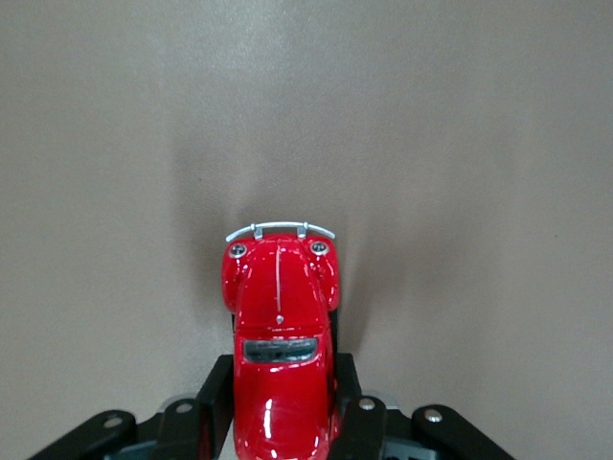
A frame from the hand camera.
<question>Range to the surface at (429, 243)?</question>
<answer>about 15.7 centimeters</answer>
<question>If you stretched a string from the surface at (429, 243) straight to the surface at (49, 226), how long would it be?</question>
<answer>about 15.9 centimeters</answer>
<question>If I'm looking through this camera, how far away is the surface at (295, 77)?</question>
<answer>about 14.5 centimeters</answer>
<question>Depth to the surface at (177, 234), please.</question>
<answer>about 15.4 centimeters</answer>
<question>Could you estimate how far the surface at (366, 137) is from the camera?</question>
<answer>about 15.0 centimeters</answer>
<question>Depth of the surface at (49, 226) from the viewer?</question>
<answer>about 15.2 centimeters</answer>
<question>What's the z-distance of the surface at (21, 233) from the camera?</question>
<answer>about 15.2 centimeters</answer>
